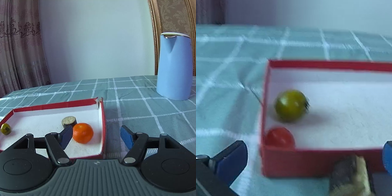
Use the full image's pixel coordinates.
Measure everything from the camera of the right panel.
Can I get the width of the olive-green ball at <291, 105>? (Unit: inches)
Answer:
1.4 in
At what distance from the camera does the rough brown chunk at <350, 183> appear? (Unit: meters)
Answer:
0.156 m
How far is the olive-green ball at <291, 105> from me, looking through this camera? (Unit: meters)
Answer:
0.245 m
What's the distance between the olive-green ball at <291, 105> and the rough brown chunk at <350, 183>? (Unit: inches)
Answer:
4.4 in
